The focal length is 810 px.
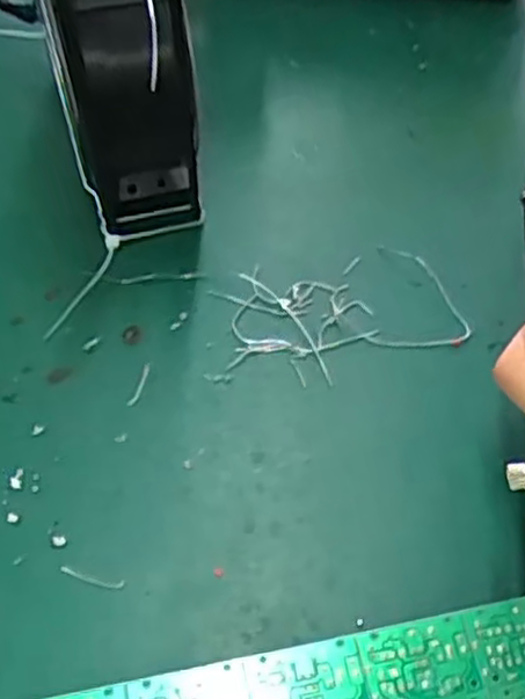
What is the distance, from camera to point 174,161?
1.159 ft

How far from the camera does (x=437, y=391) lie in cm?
31.2

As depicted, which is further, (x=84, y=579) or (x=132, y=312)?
(x=132, y=312)

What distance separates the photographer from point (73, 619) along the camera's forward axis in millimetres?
256

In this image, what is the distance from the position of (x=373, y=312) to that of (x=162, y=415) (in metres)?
0.095

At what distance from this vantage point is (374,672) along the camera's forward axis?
0.232 metres

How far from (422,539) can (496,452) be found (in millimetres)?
47

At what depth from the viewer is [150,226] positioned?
1.159 feet

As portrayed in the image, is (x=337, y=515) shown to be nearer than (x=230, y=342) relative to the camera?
Yes

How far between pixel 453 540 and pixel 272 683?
86mm

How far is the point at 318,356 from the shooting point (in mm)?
317

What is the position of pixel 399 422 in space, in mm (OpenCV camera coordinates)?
(52, 28, 304)

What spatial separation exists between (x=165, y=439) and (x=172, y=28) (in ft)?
0.475

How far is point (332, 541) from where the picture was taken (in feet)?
0.899

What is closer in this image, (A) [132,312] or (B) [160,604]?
(B) [160,604]

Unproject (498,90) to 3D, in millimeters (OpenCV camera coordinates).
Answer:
(124, -133, 438)

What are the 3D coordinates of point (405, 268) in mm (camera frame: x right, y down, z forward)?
(60, -33, 345)

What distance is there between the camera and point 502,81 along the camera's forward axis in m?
0.440

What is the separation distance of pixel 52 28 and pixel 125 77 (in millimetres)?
33

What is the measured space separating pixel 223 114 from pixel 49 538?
0.221 meters

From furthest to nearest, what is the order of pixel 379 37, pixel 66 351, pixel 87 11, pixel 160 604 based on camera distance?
pixel 379 37
pixel 66 351
pixel 87 11
pixel 160 604

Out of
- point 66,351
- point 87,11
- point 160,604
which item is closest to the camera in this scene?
point 160,604

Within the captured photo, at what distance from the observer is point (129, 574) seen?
264 mm
